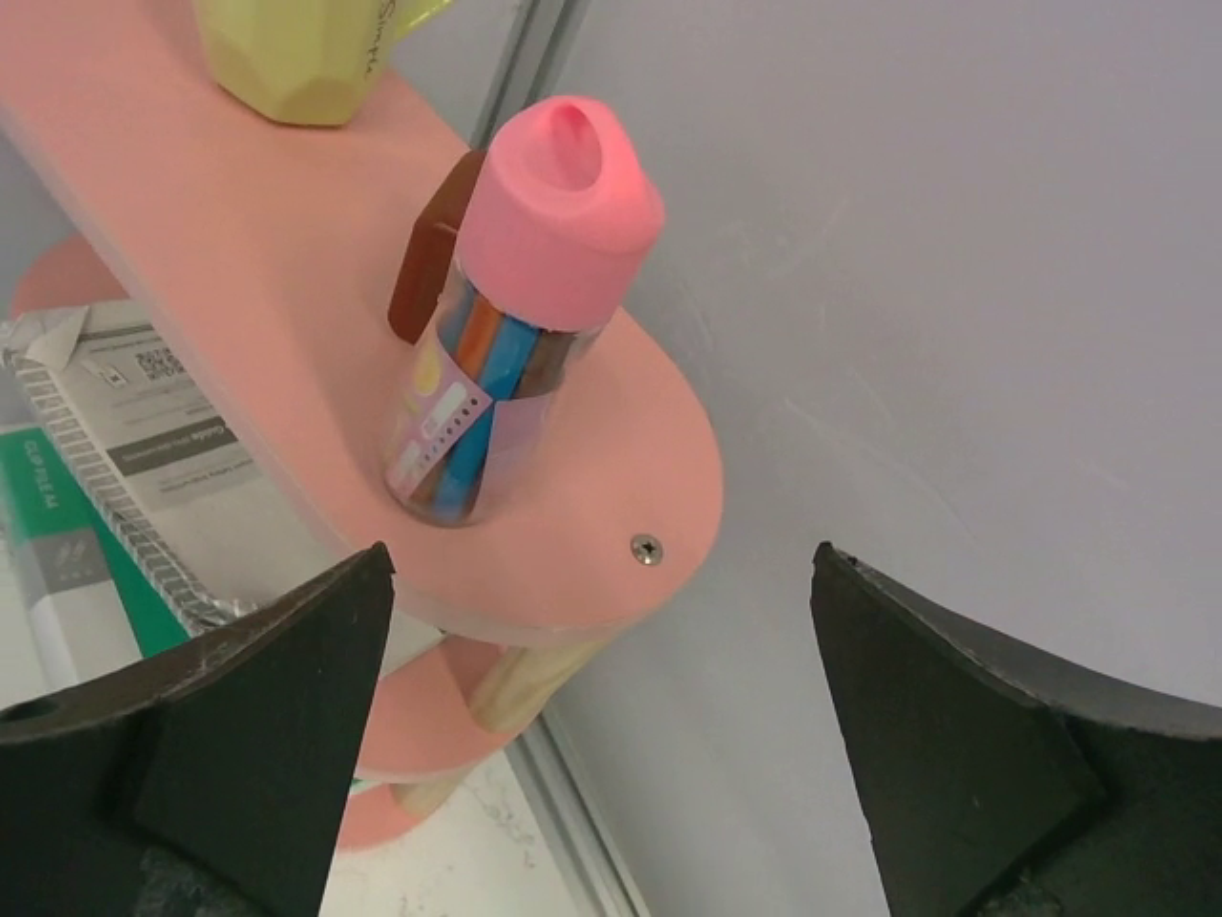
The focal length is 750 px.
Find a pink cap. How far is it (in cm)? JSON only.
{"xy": [562, 224], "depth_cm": 15.2}
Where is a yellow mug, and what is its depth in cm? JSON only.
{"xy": [302, 62], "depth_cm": 29.3}
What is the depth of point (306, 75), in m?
0.298
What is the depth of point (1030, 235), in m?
0.301
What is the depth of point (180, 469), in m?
0.373
